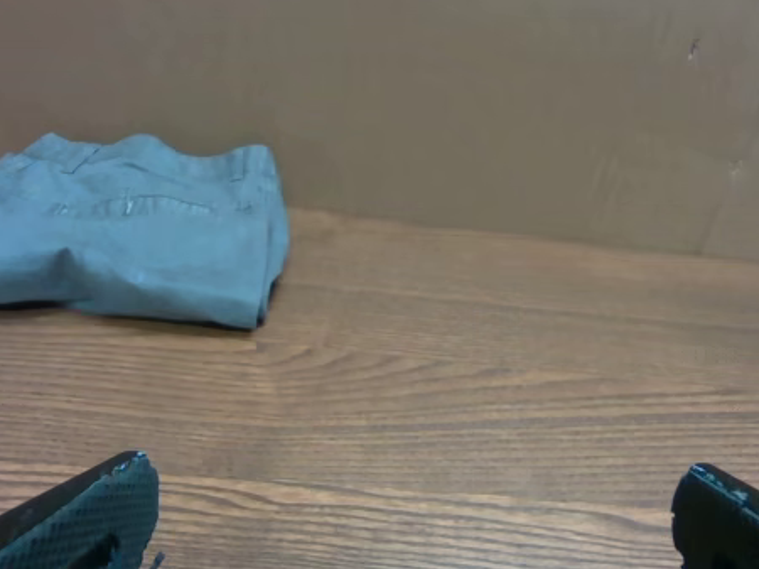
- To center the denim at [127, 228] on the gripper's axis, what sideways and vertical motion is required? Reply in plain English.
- In the gripper frame, pointing the fingers straight at the denim at [127, 228] calls for a shift of 0.229 m left and 0.072 m down.
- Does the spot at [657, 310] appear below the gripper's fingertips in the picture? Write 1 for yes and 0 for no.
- 0.
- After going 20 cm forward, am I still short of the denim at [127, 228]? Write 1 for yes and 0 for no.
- 1
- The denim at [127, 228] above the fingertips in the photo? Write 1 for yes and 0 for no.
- 1.
